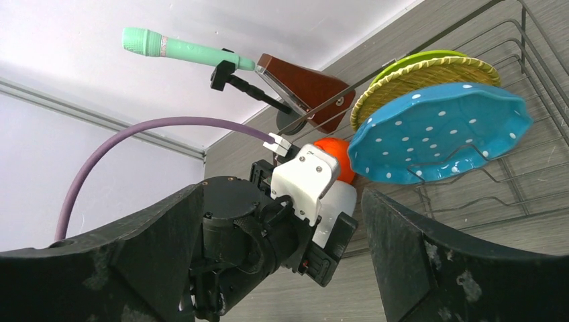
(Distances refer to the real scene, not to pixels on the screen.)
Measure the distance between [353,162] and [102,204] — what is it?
75.3cm

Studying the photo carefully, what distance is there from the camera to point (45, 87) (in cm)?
76.8

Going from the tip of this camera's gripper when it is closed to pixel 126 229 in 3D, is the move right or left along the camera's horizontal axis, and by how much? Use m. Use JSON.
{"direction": "left", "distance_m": 0.046}

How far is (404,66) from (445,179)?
18.4cm

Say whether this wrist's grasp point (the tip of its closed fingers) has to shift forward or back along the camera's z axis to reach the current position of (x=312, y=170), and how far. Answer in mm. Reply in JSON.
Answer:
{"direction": "forward", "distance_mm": 129}

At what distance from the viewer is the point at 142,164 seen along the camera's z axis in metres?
0.926

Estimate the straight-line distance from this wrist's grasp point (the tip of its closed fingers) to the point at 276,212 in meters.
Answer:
0.140

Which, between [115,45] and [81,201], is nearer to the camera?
[115,45]

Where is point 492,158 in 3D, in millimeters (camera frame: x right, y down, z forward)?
(263, -4, 366)

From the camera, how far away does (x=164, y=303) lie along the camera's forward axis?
107mm

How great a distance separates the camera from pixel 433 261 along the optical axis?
0.079m

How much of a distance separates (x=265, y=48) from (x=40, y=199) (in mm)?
670

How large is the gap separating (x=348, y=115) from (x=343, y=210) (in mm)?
257

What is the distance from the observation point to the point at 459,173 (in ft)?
1.324

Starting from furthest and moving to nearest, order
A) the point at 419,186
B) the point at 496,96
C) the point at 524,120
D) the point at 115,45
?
1. the point at 115,45
2. the point at 419,186
3. the point at 524,120
4. the point at 496,96

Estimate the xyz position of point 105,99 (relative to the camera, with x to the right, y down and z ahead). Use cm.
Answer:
(-51.0, -17.6, 81.2)

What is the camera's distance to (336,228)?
310 mm

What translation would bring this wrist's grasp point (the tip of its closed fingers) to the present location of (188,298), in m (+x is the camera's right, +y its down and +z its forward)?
(-0.074, 0.091, 0.079)

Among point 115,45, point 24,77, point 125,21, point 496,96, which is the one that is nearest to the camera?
point 496,96

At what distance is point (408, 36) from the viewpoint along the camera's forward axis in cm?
54.6

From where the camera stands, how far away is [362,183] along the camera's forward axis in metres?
0.521

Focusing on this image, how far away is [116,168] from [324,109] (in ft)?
2.179

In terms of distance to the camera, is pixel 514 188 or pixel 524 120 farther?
pixel 514 188

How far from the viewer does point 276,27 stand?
0.623m

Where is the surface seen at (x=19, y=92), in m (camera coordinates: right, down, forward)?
(-0.698, -0.181, 0.751)

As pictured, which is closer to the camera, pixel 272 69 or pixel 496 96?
pixel 496 96

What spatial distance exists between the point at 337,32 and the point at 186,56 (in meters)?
0.328
